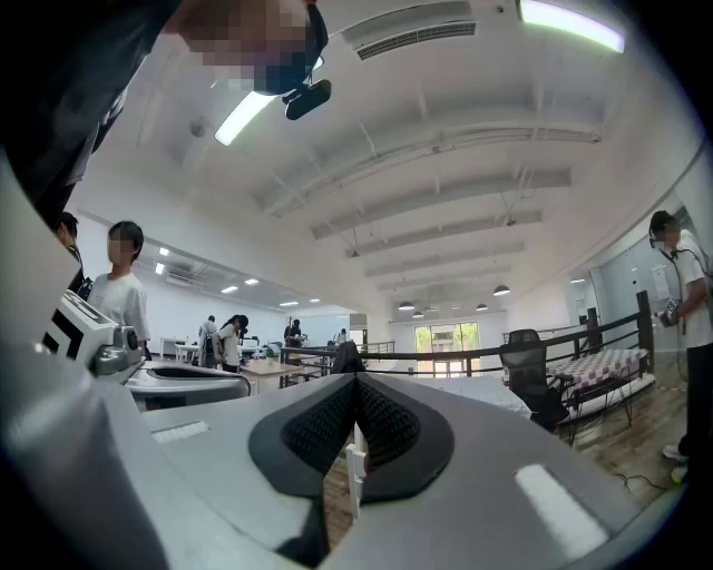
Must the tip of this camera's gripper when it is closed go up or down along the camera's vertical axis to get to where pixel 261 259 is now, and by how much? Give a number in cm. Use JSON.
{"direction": "up", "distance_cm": 55.1}

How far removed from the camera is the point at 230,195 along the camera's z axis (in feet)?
7.130

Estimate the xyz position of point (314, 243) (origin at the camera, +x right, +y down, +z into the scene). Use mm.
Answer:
(-986, -1081, 3877)

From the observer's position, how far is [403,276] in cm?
627.6

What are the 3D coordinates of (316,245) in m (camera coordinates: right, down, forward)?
(-0.959, -1.056, 3.999)

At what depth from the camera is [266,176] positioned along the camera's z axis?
7.134ft

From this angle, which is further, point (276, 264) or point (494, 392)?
point (276, 264)

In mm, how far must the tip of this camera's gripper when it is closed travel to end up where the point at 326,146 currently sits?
2593

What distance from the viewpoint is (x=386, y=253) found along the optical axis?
4.967 m

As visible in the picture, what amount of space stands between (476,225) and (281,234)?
4.478 metres

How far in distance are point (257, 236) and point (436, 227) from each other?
3.957 m

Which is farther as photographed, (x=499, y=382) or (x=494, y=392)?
(x=499, y=382)

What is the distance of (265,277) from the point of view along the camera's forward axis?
2.744 metres

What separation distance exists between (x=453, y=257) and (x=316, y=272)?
4.176m

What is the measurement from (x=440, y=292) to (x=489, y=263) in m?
2.114

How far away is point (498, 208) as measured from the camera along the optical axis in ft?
9.549

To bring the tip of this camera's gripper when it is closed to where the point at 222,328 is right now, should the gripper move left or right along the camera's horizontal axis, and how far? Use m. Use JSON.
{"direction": "left", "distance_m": 1.656}

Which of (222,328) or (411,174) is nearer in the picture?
(222,328)

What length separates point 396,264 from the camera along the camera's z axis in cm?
570.7

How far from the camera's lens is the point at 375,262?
18.187 feet

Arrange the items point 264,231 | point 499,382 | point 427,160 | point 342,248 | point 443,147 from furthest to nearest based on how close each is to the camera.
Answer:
1. point 342,248
2. point 264,231
3. point 427,160
4. point 443,147
5. point 499,382

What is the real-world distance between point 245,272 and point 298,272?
1.186 metres

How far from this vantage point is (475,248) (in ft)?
14.695

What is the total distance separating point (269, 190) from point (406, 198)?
2478 mm

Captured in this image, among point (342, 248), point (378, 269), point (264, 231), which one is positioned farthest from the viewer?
point (378, 269)

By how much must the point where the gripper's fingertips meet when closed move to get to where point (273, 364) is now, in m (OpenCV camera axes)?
(-1.302, 1.154, 2.281)

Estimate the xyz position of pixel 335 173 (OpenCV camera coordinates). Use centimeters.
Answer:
(-27.4, -156.6, 201.5)
